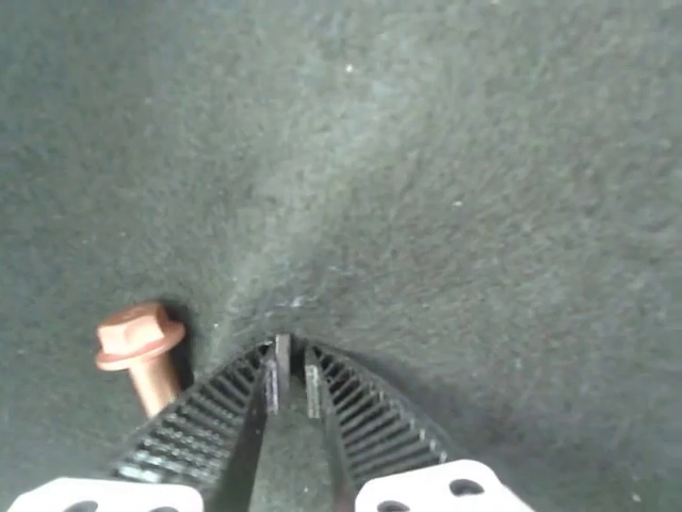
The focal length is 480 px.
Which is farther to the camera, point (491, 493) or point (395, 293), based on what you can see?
point (395, 293)

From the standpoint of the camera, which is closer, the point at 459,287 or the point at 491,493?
the point at 491,493

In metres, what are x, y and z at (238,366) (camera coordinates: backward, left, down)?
(-0.105, 0.020, 0.026)

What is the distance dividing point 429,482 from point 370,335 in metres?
0.053

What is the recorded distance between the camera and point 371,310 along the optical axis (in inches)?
4.84

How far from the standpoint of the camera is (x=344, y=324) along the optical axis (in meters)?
0.125

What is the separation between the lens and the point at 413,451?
0.268 ft

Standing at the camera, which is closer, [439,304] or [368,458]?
[368,458]

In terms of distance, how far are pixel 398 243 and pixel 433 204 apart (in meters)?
0.013

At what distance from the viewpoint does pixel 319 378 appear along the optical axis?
0.344ft

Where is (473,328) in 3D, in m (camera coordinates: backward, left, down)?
(-0.119, -0.035, 0.020)

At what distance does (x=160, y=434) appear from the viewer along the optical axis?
0.274 feet

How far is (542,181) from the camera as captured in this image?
0.348 ft

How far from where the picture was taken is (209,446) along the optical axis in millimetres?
82

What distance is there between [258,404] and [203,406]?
0.014 m

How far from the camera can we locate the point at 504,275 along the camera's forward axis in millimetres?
113
